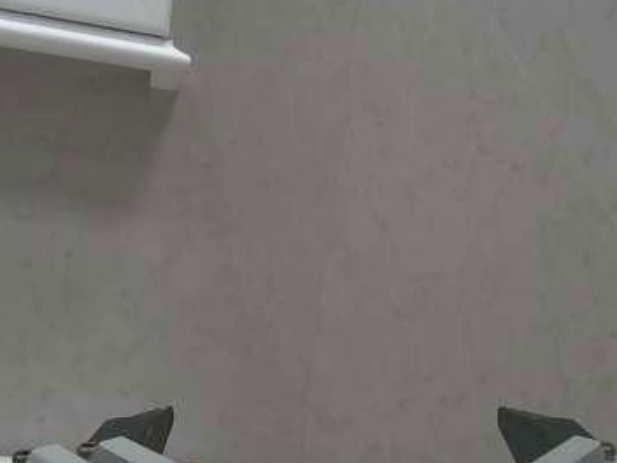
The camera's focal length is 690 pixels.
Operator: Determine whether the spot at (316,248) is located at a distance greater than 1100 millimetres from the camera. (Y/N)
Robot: N
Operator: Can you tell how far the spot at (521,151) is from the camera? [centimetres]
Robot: About 69.1 centimetres
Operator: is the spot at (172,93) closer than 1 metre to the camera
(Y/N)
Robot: Y
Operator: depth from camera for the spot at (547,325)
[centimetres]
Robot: About 72.2 centimetres
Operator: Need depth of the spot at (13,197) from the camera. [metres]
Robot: About 0.606 metres
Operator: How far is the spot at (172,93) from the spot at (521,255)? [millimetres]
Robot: About 383 millimetres
